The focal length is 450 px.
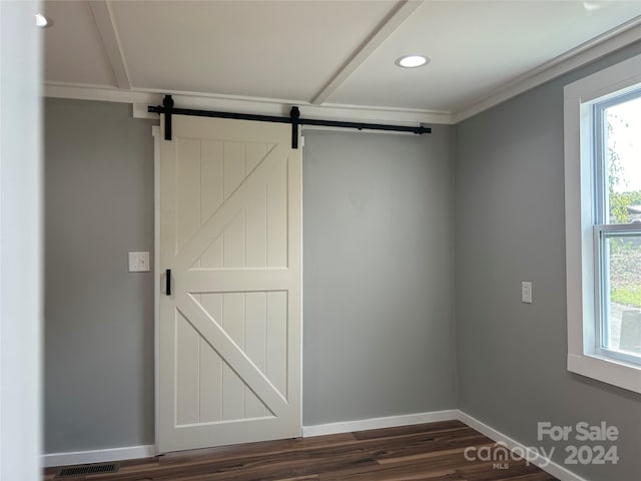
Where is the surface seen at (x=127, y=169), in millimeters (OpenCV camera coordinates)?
(-1287, -472, 3023)

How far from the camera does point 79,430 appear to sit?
2.93 metres

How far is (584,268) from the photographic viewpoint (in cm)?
248

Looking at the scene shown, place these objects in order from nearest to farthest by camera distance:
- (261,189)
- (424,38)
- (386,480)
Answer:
(424,38) → (386,480) → (261,189)

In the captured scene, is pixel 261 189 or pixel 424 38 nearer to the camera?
pixel 424 38

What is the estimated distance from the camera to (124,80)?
9.20ft

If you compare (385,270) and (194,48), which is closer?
(194,48)

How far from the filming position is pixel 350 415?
342 cm

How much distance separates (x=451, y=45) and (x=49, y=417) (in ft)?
10.7

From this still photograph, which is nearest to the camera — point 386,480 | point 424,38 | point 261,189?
point 424,38

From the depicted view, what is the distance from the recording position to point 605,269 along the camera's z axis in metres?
2.46

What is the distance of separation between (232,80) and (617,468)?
10.0 feet

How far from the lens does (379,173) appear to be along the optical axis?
3518 millimetres

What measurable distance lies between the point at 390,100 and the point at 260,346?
200 centimetres

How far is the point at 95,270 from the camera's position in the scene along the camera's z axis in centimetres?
296

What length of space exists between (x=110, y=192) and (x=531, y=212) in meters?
2.73

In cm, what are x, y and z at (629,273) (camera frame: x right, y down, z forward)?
(160, 17, 234)

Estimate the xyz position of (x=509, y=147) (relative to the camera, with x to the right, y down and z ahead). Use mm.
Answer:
(1278, -627, 3064)

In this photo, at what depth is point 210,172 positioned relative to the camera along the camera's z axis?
313 cm

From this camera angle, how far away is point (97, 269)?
296cm

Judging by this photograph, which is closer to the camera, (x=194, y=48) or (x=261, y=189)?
(x=194, y=48)

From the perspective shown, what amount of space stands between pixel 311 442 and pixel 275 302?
1.03m

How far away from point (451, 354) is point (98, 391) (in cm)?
260
